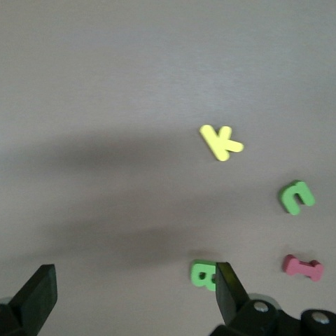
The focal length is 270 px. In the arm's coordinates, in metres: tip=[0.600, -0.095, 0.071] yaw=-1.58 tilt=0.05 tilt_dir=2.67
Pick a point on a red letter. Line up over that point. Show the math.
Red letter: pixel (302, 268)
Spot straight below the gripper: (142, 223)
Offset right in the image ≈ 0.140 m
Offset up in the image ≈ -0.042 m
Image right, in the arm's axes = (cos(yaw), sin(yaw)) = (cos(-1.58), sin(-1.58)) = (-0.009, -1.000)
Image up, in the arm's axes = (-sin(yaw), cos(yaw)) = (1.000, -0.009)
Move = offset right × image right + offset up × image up = 0.140 × (-0.009, -1.000) + (-0.042) × (1.000, -0.009) = (-0.043, -0.140) m
New position = tip + move = (0.600, -0.095) + (-0.043, -0.140) = (0.557, -0.235) m
Length of the move = √((-0.043)² + (-0.140)²) = 0.146 m
Lined up to begin with (within 0.02 m)? 0.146 ≥ 0.02, so no
